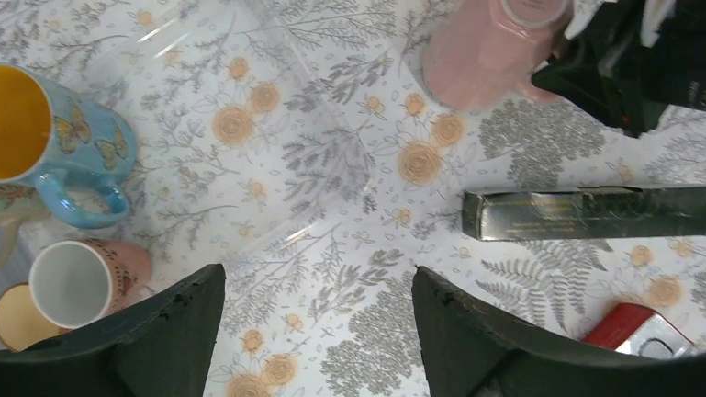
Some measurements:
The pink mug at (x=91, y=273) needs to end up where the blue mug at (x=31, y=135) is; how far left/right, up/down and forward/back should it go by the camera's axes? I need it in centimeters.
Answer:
5.8 to the left, then 11.6 up, then 1.0 forward
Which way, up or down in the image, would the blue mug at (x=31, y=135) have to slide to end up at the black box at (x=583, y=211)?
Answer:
down
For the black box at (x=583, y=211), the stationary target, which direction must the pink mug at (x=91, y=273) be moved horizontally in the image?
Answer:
right
